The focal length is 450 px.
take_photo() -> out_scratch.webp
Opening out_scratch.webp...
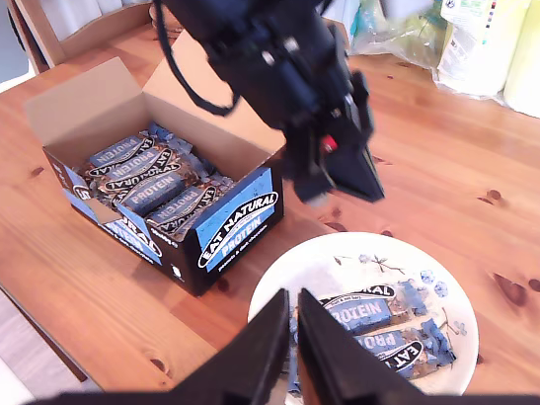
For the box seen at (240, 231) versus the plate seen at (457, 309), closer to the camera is the plate.
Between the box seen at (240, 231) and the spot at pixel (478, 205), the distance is 11.0 inches.
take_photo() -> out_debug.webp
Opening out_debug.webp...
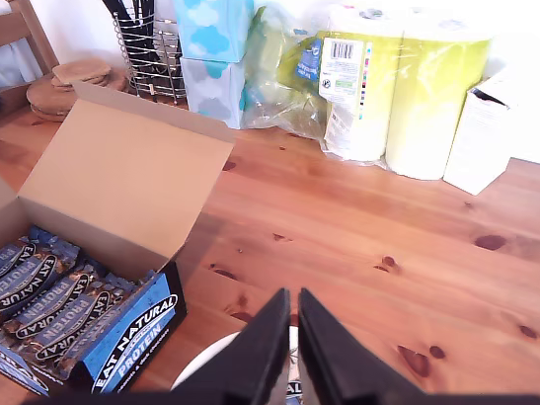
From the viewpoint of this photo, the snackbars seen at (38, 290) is 19.8 inches away.
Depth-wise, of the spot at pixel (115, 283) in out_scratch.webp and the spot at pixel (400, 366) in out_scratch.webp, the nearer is the spot at pixel (400, 366) in out_scratch.webp.
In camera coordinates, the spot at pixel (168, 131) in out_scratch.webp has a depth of 23.3 inches.
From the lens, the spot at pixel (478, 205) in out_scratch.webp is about 20.3 inches away.
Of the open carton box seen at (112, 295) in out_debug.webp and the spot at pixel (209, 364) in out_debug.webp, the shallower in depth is the spot at pixel (209, 364) in out_debug.webp.
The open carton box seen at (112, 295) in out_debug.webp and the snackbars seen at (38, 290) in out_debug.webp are 3.1 inches apart.
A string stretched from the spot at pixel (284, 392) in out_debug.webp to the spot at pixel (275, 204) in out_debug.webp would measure 21.2 inches.
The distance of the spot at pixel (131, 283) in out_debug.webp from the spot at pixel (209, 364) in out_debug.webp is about 18.1 inches.
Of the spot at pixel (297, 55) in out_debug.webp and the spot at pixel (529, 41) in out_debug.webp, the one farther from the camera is the spot at pixel (297, 55) in out_debug.webp.
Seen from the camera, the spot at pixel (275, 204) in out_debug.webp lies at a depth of 25.6 inches.
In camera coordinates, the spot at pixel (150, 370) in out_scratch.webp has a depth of 15.9 inches.
